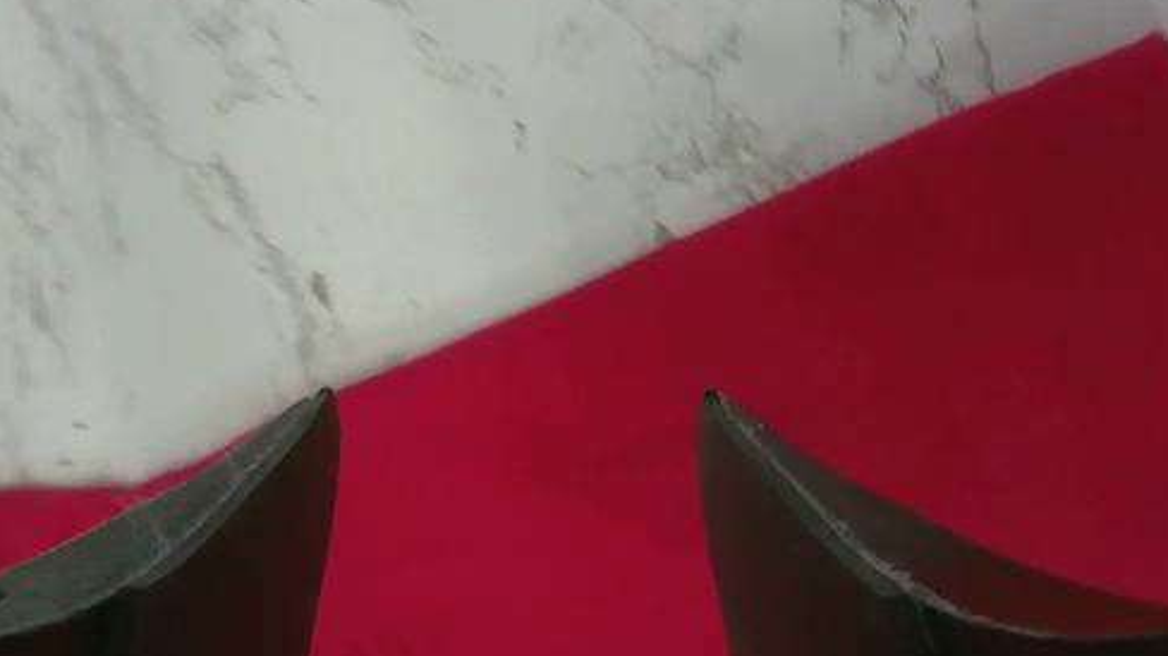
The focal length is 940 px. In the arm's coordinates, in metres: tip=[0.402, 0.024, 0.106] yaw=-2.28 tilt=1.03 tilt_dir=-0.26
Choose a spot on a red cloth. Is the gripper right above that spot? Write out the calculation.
Red cloth: at (1023, 319)
Spot straight below the gripper: (738, 383)
Offset right in the picture ≈ 0.061 m
Offset up in the picture ≈ 0.015 m
Picture right, in the arm's axes = (cos(yaw), sin(yaw)) = (cos(-2.28), sin(-2.28)) = (-0.651, -0.759)
Picture up, in the arm's axes = (-sin(yaw), cos(yaw)) = (0.759, -0.651)
Move = offset right × picture right + offset up × picture up = 0.061 × (-0.651, -0.759) + 0.015 × (0.759, -0.651) = (-0.028, -0.056) m
Target = tip + move = (0.402, 0.024) + (-0.028, -0.056) = (0.374, -0.032) m
Distance to move = √((-0.028)² + (-0.056)²) = 0.063 m
Lined up (within 0.02 m)? 0.063 ≥ 0.02, so no
